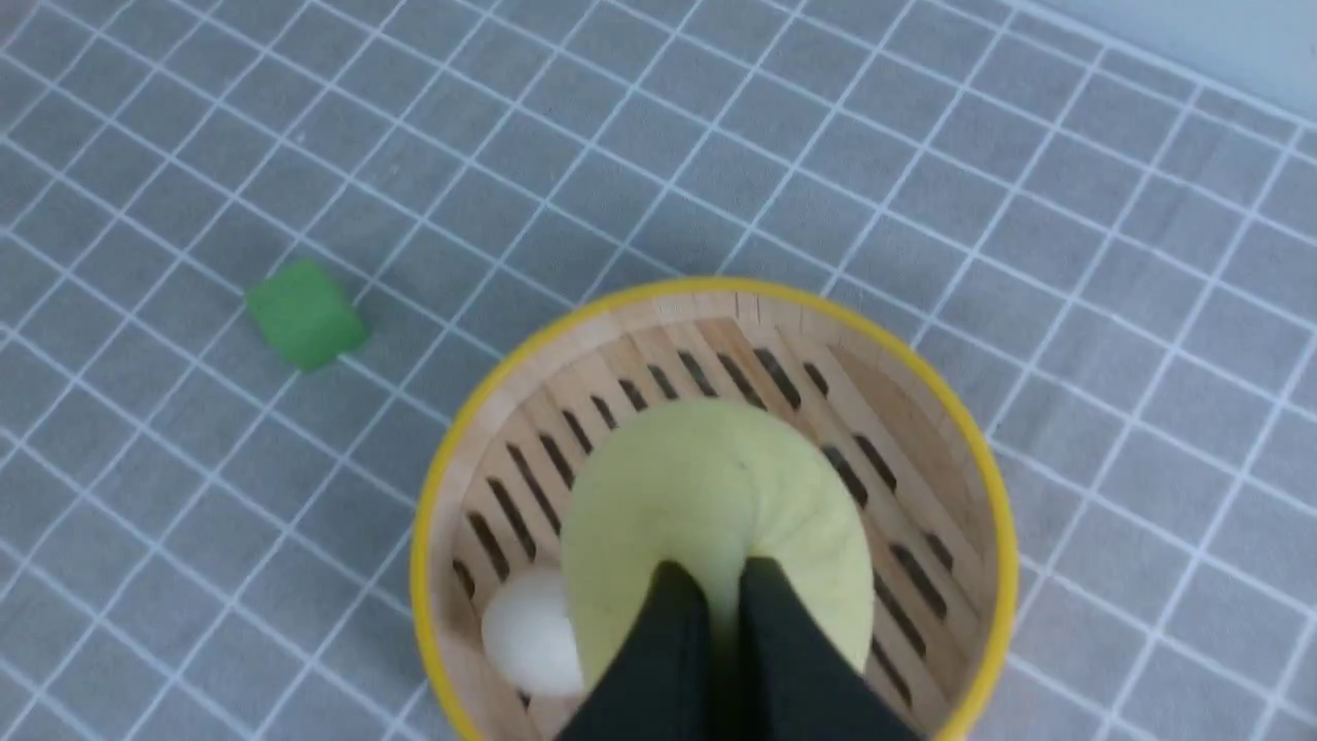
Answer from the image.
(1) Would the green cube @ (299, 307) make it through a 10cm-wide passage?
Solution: Yes.
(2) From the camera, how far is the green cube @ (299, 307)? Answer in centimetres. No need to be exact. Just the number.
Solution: 44
